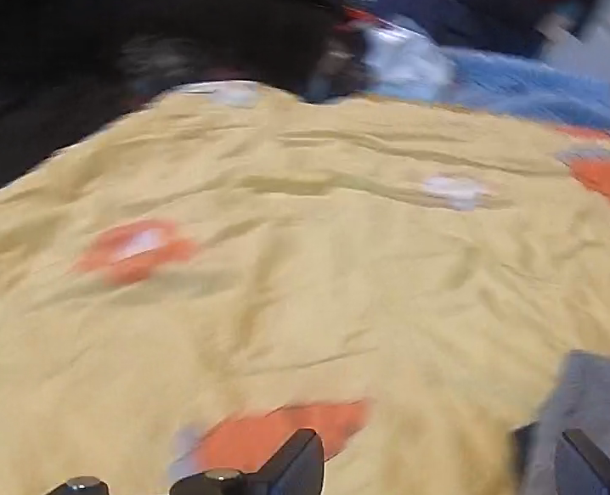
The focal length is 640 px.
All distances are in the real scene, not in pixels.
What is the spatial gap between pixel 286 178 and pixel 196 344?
0.648ft

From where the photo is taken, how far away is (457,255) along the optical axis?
402 millimetres

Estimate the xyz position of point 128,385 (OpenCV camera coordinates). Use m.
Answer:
(-0.091, 0.067, 0.308)

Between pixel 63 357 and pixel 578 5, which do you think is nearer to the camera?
pixel 63 357

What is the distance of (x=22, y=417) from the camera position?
11.30 inches

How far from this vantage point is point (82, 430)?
0.921 feet

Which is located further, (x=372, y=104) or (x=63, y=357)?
(x=372, y=104)

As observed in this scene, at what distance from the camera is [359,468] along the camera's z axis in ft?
0.86

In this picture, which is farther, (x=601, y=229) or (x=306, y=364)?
(x=601, y=229)

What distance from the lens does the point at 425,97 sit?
78.3 centimetres

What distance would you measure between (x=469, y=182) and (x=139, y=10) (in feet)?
1.42

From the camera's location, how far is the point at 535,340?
331 millimetres

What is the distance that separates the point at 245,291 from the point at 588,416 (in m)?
0.20

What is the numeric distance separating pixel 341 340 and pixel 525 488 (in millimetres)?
135

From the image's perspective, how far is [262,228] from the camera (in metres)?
0.43

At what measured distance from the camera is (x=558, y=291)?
37.6cm

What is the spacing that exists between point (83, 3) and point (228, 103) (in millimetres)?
235

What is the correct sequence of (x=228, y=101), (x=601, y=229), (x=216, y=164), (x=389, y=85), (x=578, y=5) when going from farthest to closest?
(x=578, y=5)
(x=389, y=85)
(x=228, y=101)
(x=216, y=164)
(x=601, y=229)

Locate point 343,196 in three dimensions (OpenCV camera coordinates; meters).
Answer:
(0.029, -0.038, 0.479)

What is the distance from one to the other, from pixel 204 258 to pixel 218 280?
27mm

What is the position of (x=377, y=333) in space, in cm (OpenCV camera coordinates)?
(3.9, 4.7, 34.3)

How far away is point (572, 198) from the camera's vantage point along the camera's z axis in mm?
478

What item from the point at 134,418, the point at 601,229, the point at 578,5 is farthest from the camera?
the point at 578,5
